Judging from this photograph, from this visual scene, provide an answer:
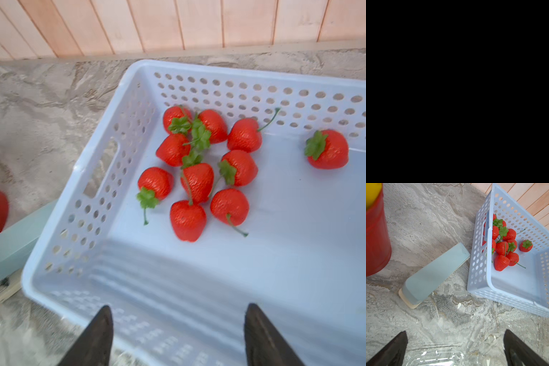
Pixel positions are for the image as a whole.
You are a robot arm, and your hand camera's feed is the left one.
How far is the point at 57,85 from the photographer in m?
0.447

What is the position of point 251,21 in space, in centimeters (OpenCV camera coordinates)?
(10.6, -23.2, 37.3)

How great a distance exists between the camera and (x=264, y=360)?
0.234ft

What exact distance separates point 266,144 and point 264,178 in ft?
0.141

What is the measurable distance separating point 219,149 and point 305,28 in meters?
0.229

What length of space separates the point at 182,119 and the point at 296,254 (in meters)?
0.188

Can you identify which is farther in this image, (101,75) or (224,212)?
(101,75)

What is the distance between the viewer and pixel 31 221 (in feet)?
0.885

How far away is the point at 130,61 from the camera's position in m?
0.429

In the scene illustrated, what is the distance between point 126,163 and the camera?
29.6 centimetres

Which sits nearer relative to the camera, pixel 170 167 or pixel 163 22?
pixel 170 167

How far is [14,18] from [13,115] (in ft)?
0.565

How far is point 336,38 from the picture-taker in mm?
358

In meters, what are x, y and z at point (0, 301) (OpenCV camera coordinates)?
(-0.228, 0.137, 0.299)

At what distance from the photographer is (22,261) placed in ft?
0.881

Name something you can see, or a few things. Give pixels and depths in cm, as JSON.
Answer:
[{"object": "light-blue basket", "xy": [335, 268], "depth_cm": 23.3}]

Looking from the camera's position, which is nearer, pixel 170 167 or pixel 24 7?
pixel 170 167

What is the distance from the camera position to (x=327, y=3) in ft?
1.079
